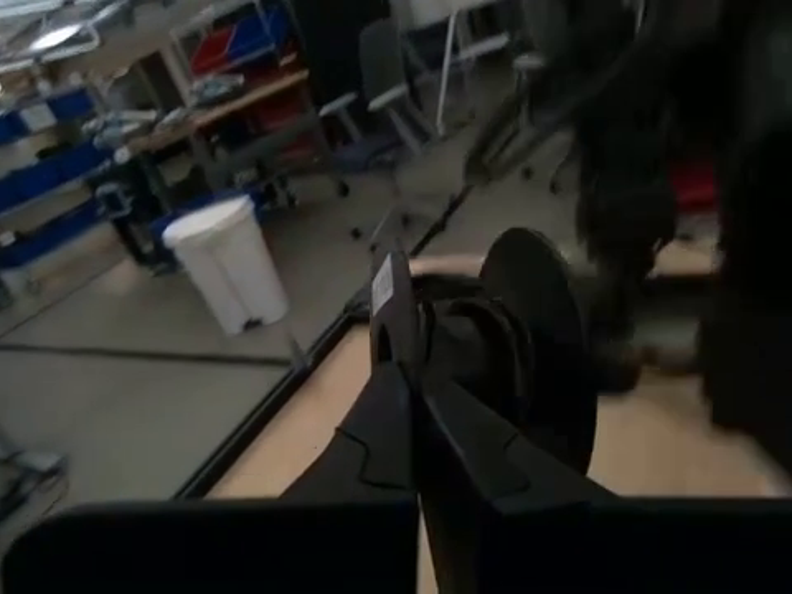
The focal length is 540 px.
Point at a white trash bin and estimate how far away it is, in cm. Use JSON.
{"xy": [213, 238], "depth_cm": 249.9}
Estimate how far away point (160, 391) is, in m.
2.50
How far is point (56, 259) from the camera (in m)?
4.91
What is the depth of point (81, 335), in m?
3.55
